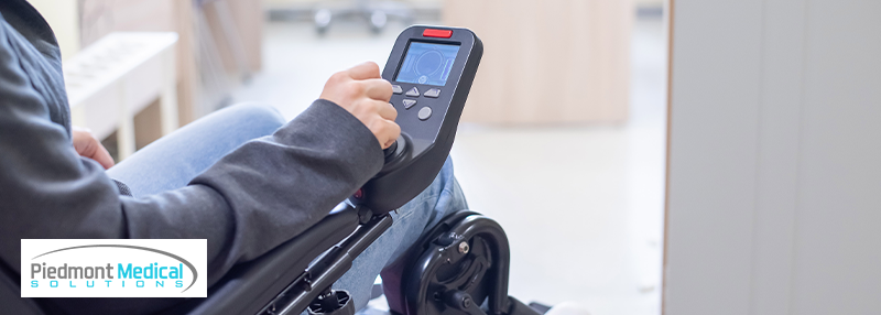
Find the bigger object: the control panel housing or the display screen at (x=427, y=63).
Answer: control panel housing
Can you tell how far the display screen at (x=427, y=63) is from the camera? Report lengths in cm. A rough figure will do. Digits only.
Answer: 91
How far from the display screen at (x=427, y=63) is the control panel housing at (x=424, y=109)? Report lengths in cm. A rough figure will do. Digits only.
Answer: 6
please estimate depth for the control panel housing
Report lengths in cm. A rough figure will do. Digits only.
Answer: 87
